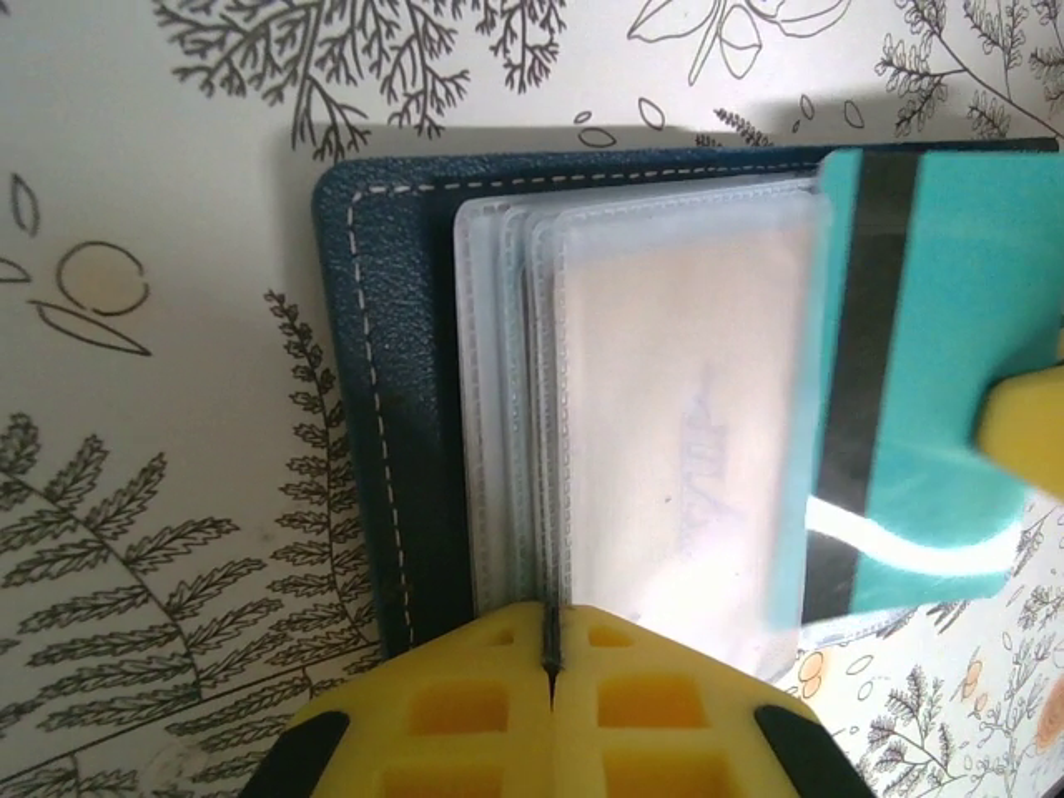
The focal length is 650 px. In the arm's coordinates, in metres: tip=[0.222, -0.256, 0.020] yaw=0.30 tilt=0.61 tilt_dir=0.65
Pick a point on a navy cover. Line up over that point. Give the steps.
Navy cover: pixel (393, 418)
Spot straight below the gripper: (519, 609)
Offset right in the image ~ -0.019 m
Offset up in the image ~ 0.036 m
Image right, in the arm's axes = (cos(yaw), sin(yaw)) = (cos(0.30), sin(0.30)) = (0.955, 0.296)
Image up, in the arm's axes = (-sin(yaw), cos(yaw)) = (-0.296, 0.955)
Move = offset right * image right + offset up * image up = -0.019 * (0.955, 0.296) + 0.036 * (-0.296, 0.955) = (-0.029, 0.029) m
Target = tip + move = (0.222, -0.256) + (-0.029, 0.029) = (0.193, -0.227) m
Distance to move = sqrt((-0.029)**2 + 0.029**2) = 0.041 m
Already lined up (within 0.02 m)? 0.041 >= 0.02, so no
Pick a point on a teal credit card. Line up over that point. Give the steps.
Teal credit card: pixel (930, 368)
Spot straight below the gripper: (519, 609)
Offset right in the image ~ 0.074 m
Offset up in the image ~ 0.033 m
Image right, in the arm's axes = (cos(yaw), sin(yaw)) = (cos(0.30), sin(0.30)) = (0.955, 0.296)
Image up, in the arm's axes = (-sin(yaw), cos(yaw)) = (-0.296, 0.955)
Move = offset right * image right + offset up * image up = 0.074 * (0.955, 0.296) + 0.033 * (-0.296, 0.955) = (0.061, 0.053) m
Target = tip + move = (0.222, -0.256) + (0.061, 0.053) = (0.283, -0.203) m
Distance to move = sqrt(0.061**2 + 0.053**2) = 0.081 m
Already lined up (within 0.02 m)? 0.081 >= 0.02, so no
